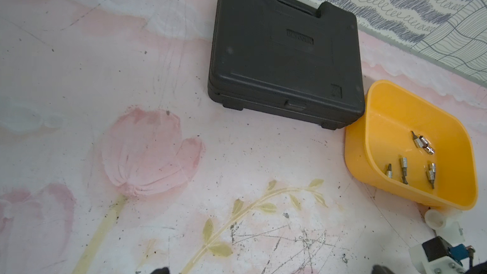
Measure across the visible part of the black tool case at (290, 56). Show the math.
Real size ~ 18.4 cm
Endpoints: (283, 116), (298, 1)
Size in the image = sqrt((298 - 283)**2 + (116 - 1)**2) = 116 px
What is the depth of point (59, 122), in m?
0.235
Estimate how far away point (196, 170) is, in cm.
27.4
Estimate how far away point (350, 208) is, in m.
0.342
